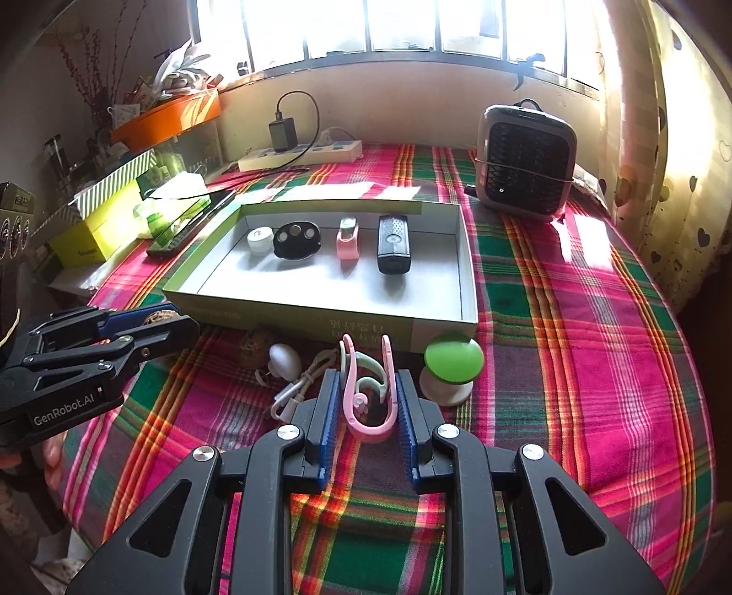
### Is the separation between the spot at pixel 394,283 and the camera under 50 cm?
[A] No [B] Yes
[B]

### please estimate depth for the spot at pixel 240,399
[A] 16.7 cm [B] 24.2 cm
[A]

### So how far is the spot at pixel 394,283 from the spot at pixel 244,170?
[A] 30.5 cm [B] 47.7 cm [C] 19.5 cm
[B]

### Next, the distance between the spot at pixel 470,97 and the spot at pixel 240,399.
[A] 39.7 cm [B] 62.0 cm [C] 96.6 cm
[B]

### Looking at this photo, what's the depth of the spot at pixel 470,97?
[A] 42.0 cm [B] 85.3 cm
[A]

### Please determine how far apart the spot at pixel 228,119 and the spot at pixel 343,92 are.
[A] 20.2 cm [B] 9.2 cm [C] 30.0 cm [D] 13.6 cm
[C]

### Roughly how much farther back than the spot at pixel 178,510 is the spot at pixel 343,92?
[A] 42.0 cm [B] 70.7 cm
[A]

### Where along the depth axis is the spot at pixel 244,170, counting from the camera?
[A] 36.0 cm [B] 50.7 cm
[B]

